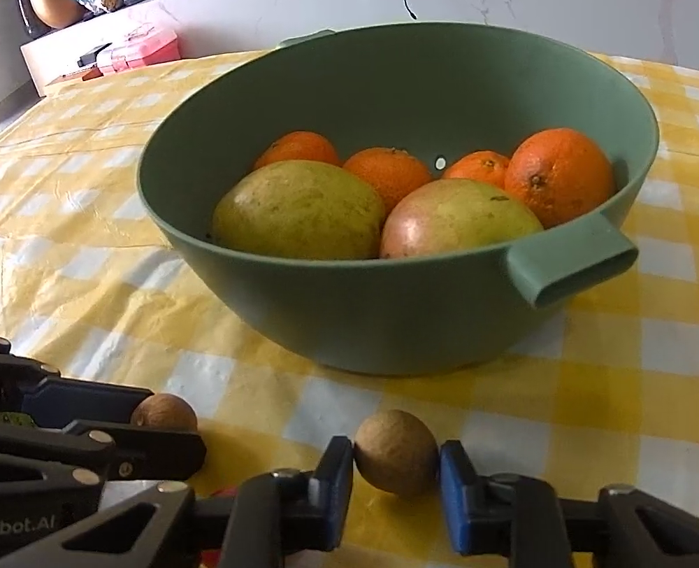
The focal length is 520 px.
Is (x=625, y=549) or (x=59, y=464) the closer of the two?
(x=625, y=549)

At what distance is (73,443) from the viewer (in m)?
0.124

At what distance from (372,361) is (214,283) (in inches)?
2.24

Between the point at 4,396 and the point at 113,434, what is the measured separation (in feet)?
0.161

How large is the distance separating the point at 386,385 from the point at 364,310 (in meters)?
0.063

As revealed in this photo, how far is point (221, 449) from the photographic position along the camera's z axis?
18.4 centimetres

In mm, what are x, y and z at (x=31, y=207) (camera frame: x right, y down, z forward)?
(-259, -67, 367)

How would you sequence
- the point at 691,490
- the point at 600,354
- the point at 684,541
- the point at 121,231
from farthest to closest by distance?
the point at 121,231, the point at 600,354, the point at 691,490, the point at 684,541

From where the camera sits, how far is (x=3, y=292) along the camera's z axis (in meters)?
0.289

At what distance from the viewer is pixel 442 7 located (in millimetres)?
1454

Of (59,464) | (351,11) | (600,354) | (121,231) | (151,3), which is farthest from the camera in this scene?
(151,3)

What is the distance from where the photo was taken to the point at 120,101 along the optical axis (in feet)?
1.641

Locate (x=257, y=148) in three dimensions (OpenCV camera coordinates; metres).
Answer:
(-0.047, -0.068, 0.256)

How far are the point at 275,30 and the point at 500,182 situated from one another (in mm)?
1725

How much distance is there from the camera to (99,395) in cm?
17.2

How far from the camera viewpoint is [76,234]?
1.040 ft

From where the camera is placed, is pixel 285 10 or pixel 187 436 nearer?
pixel 187 436

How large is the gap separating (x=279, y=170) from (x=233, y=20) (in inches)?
70.89

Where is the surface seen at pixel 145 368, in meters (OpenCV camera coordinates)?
(-0.092, 0.036, 0.220)

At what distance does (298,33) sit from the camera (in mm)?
1662

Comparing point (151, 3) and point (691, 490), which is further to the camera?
point (151, 3)

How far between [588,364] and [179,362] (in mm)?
169

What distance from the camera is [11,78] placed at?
2181 millimetres
